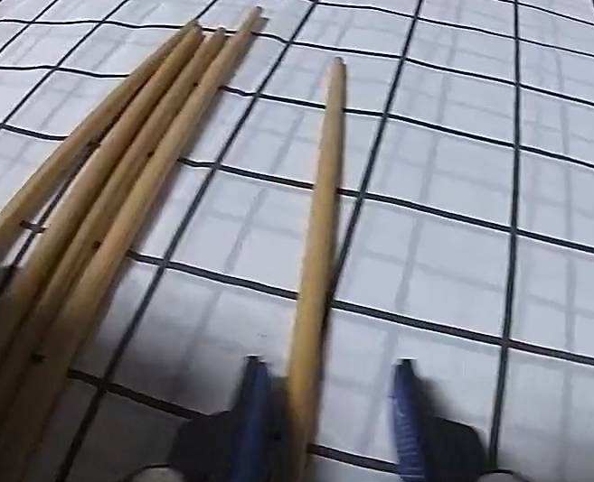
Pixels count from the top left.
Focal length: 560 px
Guess how far the point at (511,125) is from the lens.
Answer:
Roughly 187 mm
I'm wondering how far the point at (373,368) is from the point at (175,268).
Answer:
Roughly 60 mm
is the point at (167,433) behind the point at (231,31) depth-wise
Answer:
No
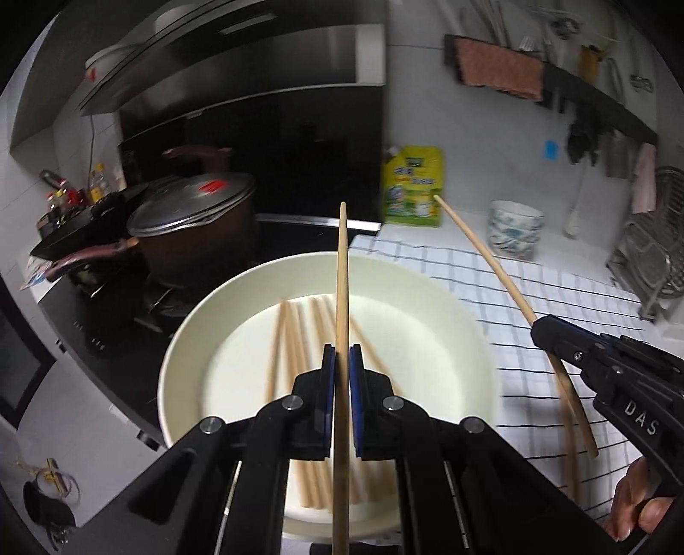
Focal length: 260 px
Guess how far the point at (331,323) is from the lens.
Answer:
Roughly 296 mm
I'm wondering how far the point at (420,468) is from the point at (274,285).
Answer:
Roughly 279 mm
is the point at (420,468) behind the point at (305,74) depth-wise
Answer:
No
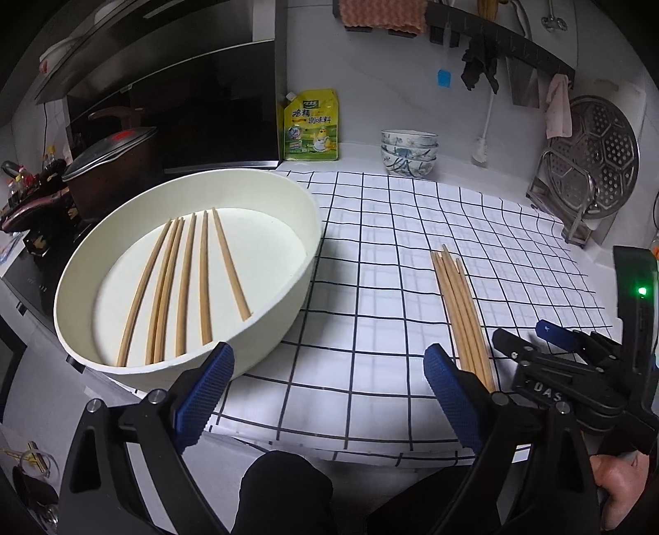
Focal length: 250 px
Guess how far the point at (153,193) is from the lens.
Answer:
Roughly 271 mm
I'm wondering how far the point at (176,143) is from the point at (216,383).
Answer:
Roughly 652 mm
is the point at (176,143) behind the point at (216,383) depth-wise
Answer:
Yes
